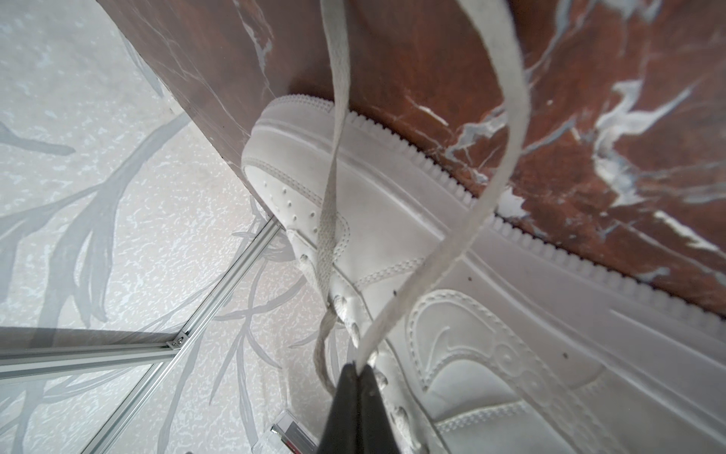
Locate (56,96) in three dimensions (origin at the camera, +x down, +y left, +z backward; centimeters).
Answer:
(-13.3, 31.7, -27.2)

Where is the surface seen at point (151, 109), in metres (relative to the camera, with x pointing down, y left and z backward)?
(-0.153, 0.278, -0.351)

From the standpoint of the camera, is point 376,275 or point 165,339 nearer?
point 376,275

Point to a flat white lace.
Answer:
(517, 117)

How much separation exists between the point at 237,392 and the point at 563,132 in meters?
0.780

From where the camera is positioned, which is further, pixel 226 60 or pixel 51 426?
pixel 51 426

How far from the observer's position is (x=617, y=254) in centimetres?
10.2

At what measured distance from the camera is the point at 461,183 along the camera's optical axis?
0.124 meters

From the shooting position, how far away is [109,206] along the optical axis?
37.2cm

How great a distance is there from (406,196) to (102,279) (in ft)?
1.771

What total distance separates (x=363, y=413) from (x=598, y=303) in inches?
4.08

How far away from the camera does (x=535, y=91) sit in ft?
0.247

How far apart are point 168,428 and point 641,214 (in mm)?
889

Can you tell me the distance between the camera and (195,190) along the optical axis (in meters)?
0.481

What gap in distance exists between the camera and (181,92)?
0.288 meters

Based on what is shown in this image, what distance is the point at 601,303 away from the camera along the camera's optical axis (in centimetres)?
10.3

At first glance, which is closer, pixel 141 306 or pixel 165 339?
pixel 141 306

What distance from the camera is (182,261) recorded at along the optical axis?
21.53 inches
